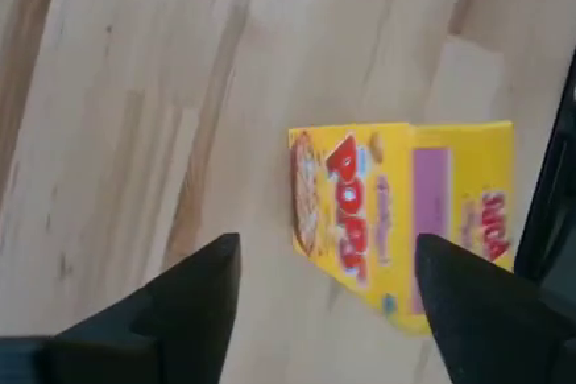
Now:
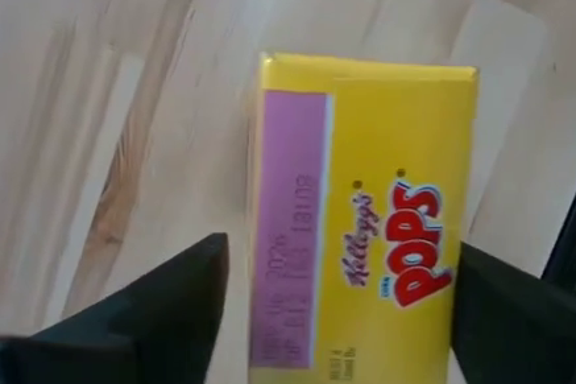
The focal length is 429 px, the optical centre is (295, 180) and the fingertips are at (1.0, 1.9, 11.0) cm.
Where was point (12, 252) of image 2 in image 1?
[105, 273]
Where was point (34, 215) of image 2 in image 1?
[121, 241]
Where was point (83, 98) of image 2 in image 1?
[154, 146]
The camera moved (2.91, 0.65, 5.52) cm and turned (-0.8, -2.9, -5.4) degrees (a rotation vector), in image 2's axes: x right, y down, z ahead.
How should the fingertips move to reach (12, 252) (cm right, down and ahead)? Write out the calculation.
In image 1: (105, 273)
Lens distortion: small
Without the rotation = (105, 273) rotated by (0.8, 2.9, 5.4) degrees = (123, 248)
Disparity in x = 123 - 12 = 111 px
Pixels from centre = 123 - 295 = -172 px
Depth = (focal length * move right - pixels from centre * move ahead) / disparity = (429 * 2.91 - (-172) * 5.52) / 111 = (1248.39 - (-949.44)) / 111 = 2197.83 / 111 = 19.8 cm
Right of the camera ~ -13.3 cm
Down from the camera ~ 3.4 cm
From the fingertips = (right, down, depth) - fingertips = (-13.3, 3.4, 19.8) - (1.0, 1.9, 11.0) = (-14.3, 1.5, 8.8) cm
Between the fingers? no
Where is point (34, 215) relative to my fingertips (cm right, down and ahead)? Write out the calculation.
In image 1: (121, 241)
Lens distortion: small
Without the rotation = (121, 241) rotated by (0.8, 2.9, 5.4) degrees = (141, 219)
Disparity in x = 141 - 34 = 107 px
Pixels from centre = 141 - 295 = -154 px
Depth = (focal length * move right - pixels from centre * move ahead) / disparity = (429 * 2.91 - (-154) * 5.52) / 107 = (1248.39 - (-850.08)) / 107 = 2098.47 / 107 = 19.6 cm
Right of the camera ~ -12.1 cm
Down from the camera ~ 1.6 cm
From the fingertips = (right, down, depth) - fingertips = (-12.1, 1.6, 19.6) - (1.0, 1.9, 11.0) = (-13.1, -0.3, 8.6) cm
Between the fingers? no
